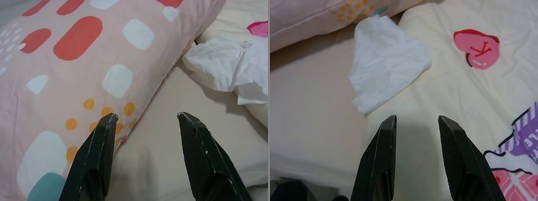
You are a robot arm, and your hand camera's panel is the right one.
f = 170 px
Which of the surface at [462, 111] and the surface at [389, 131] is at the greater distance from the camera? Answer in JSON.
=> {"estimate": "surface at [462, 111]"}
Verify: the surface at [445, 18] has smaller depth from the camera than the surface at [282, 150]. Answer in JSON.
=> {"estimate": false}
Depth estimate for the cartoon-print blanket located at [470, 84], please. (Unit: cm) Answer in JSON.
=> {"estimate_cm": 21.4}
Give me the depth of the surface at [489, 128]. (Unit: cm) Answer in JSON.
=> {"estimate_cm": 19.0}
Estimate depth: the surface at [438, 77]. (Unit: cm) Answer in JSON.
=> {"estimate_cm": 20.9}
what's the real distance the surface at [389, 131] to the cartoon-print blanket located at [470, 84]
(Unit: cm) Answer in JSON.
=> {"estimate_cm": 15.9}
